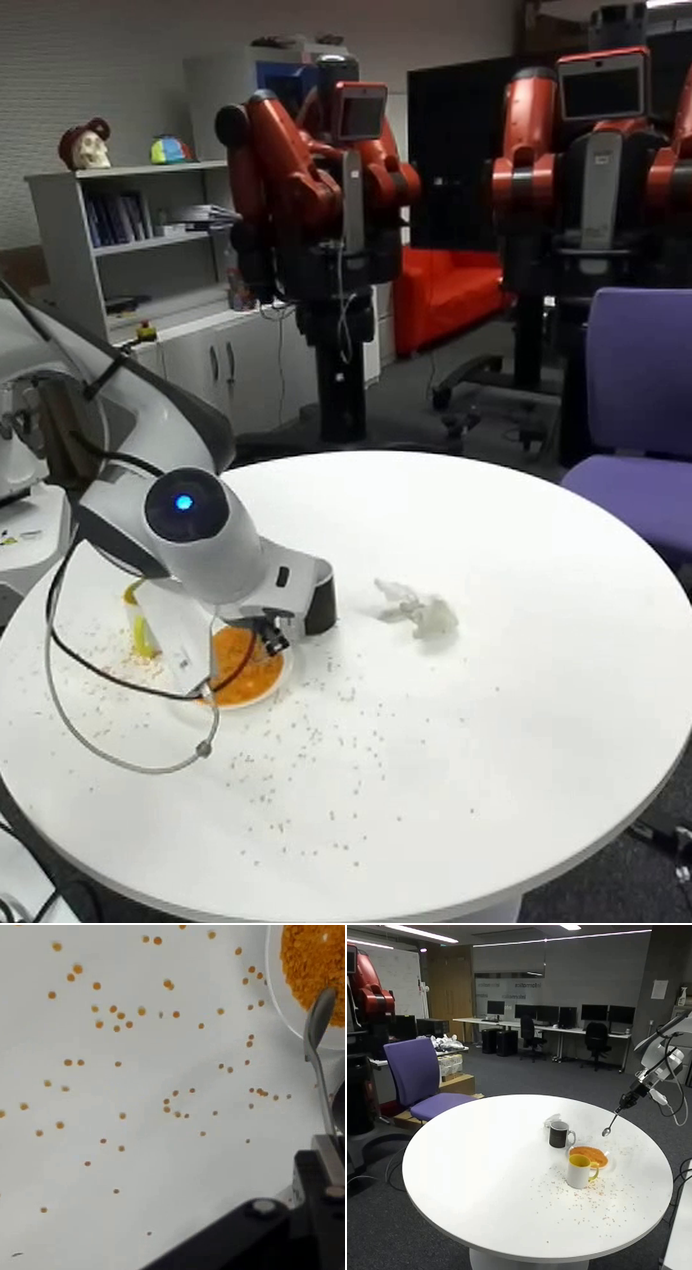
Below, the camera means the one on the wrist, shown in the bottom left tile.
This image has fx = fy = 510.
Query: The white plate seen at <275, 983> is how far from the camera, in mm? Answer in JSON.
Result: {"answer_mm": 311}
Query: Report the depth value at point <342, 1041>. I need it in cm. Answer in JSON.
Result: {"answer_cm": 36.3}
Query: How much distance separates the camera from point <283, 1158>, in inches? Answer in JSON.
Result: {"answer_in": 17.6}
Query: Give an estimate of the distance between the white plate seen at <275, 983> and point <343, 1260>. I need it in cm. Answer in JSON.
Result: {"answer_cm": 24.5}
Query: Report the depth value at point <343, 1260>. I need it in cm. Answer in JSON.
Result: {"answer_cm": 9.0}
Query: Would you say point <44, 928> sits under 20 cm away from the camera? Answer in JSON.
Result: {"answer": false}
